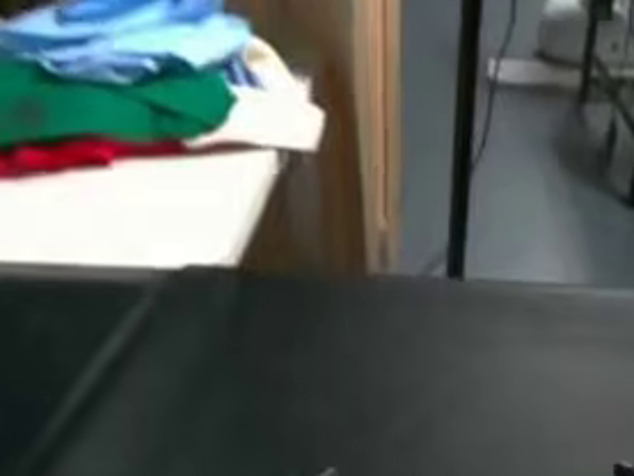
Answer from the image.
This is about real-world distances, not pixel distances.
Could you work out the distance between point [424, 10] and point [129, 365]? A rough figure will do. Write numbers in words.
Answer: four hundred thirty-nine centimetres
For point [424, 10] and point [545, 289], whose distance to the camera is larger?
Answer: point [424, 10]
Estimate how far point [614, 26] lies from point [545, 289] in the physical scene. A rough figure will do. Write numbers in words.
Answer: three hundred forty-three centimetres
